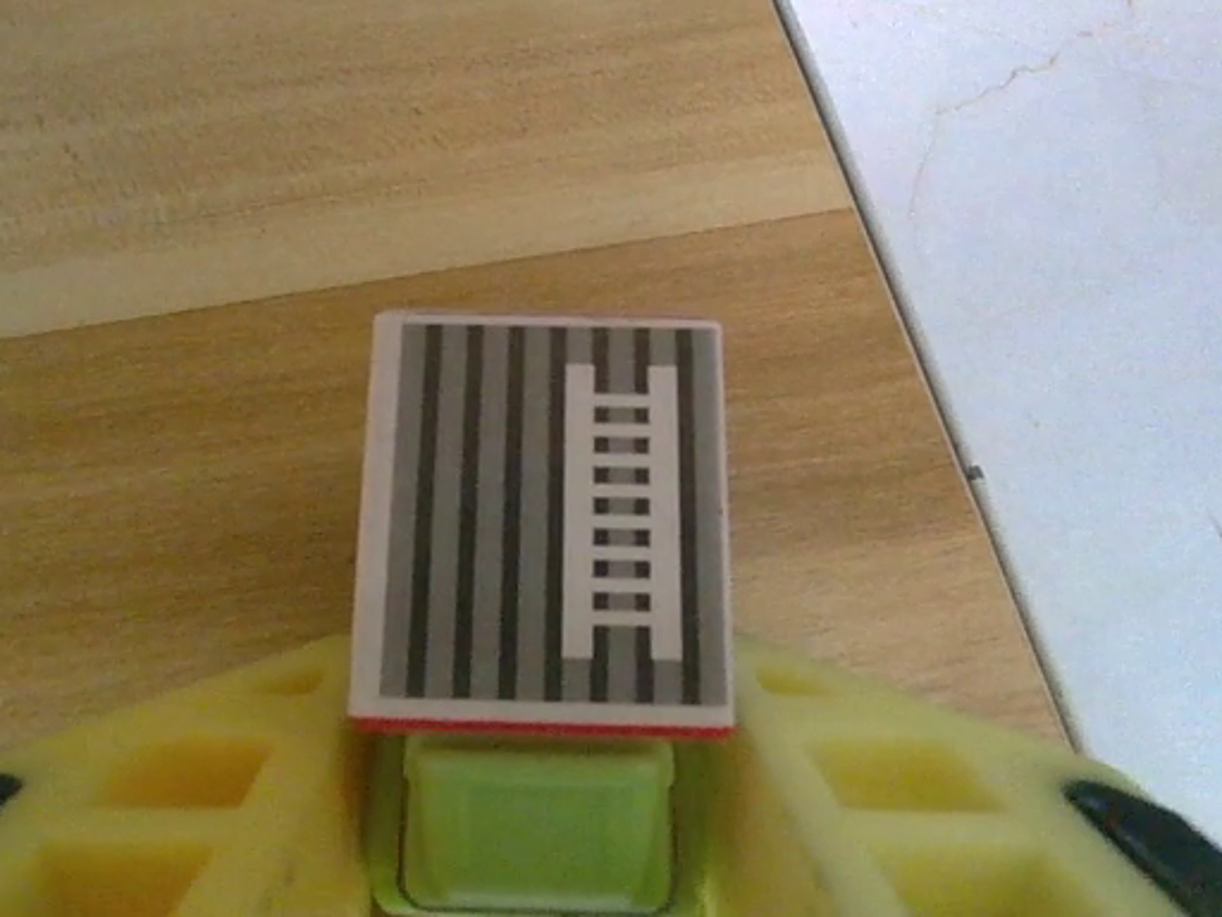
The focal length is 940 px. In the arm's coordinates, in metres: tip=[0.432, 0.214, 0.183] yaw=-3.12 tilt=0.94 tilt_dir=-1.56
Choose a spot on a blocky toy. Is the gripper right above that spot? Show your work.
Blocky toy: pixel (545, 512)
Going straight down, the gripper lands at: (541, 679)
Gap right in the image: about 0.000 m
Gap up in the image: about 0.007 m
Image right, in the arm's axes = (cos(yaw), sin(yaw)) = (cos(-3.12), sin(-3.12)) = (-1.000, -0.022)
Image up, in the arm's axes = (-sin(yaw), cos(yaw)) = (0.022, -1.000)
Move = gap right * image right + gap up * image up = 0.000 * (-1.000, -0.022) + 0.007 * (0.022, -1.000) = (0.000, -0.007) m
Goal = tip + move = (0.432, 0.214) + (0.000, -0.007) = (0.432, 0.207) m
Length of the move = sqrt(0.000^2 + (-0.007)^2) = 0.007 m
Lined up (within 0.02 m)? 0.007 < 0.02, so yes
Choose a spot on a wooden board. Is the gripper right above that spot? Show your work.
Wooden board: pixel (127, 488)
Going straight down, the gripper lands at: (541, 679)
Gap right in the image: about -0.044 m
Gap up in the image: about 0.018 m
Image right, in the arm's axes = (cos(yaw), sin(yaw)) = (cos(-3.12), sin(-3.12)) = (-1.000, -0.022)
Image up, in the arm's axes = (-sin(yaw), cos(yaw)) = (0.022, -1.000)
Move = gap right * image right + gap up * image up = -0.044 * (-1.000, -0.022) + 0.018 * (0.022, -1.000) = (0.044, -0.017) m
Goal = tip + move = (0.432, 0.214) + (0.044, -0.017) = (0.476, 0.197) m
Length of the move = sqrt(0.044^2 + (-0.017)^2) = 0.047 m
Lined up (within 0.02 m)? 0.047 >= 0.02, so no
